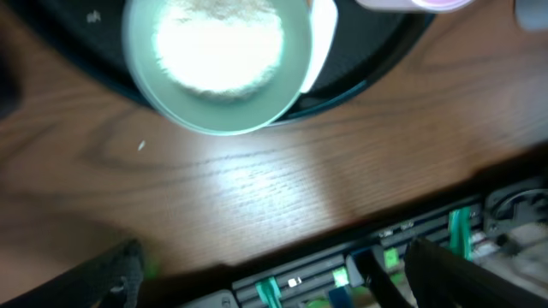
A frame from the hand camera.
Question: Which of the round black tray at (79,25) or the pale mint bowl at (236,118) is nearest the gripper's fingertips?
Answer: pale mint bowl

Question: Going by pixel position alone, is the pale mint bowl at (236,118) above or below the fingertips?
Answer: above

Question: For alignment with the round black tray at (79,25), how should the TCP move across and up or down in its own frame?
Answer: 14.3 cm left / 6.9 cm up

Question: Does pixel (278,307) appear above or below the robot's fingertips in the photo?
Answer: below

